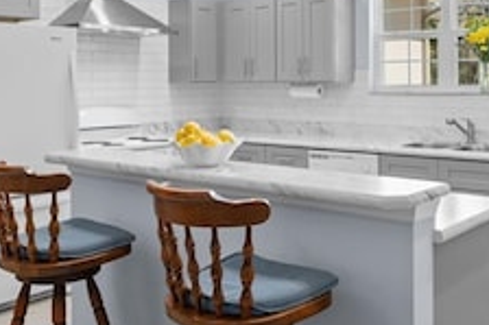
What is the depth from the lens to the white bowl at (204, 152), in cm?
267.6
